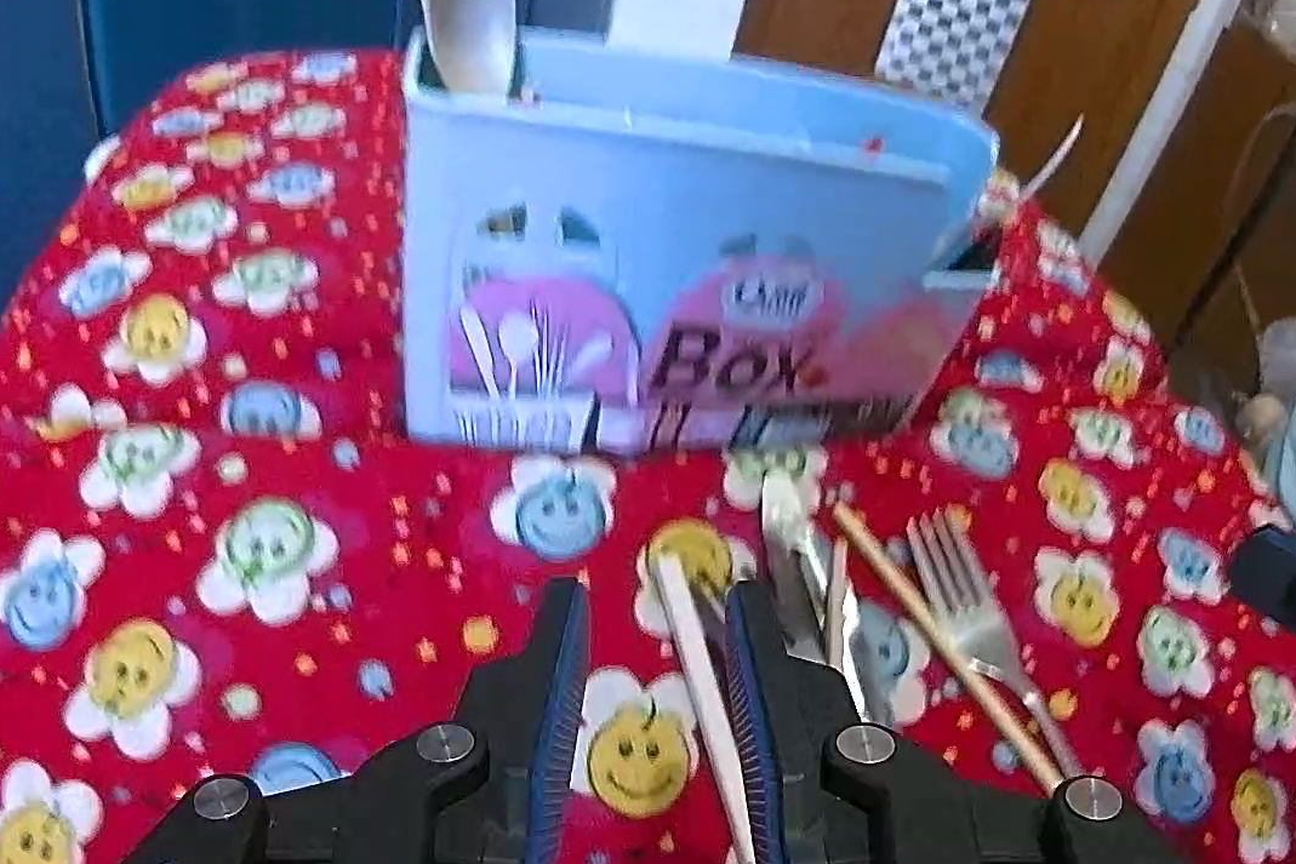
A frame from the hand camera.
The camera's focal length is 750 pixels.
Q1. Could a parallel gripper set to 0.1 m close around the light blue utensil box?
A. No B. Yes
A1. A

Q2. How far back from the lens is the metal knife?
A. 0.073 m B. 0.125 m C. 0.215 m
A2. C

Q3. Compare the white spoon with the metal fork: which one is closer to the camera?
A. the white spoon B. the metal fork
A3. A

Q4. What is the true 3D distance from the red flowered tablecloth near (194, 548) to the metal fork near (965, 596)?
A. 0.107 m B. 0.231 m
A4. B

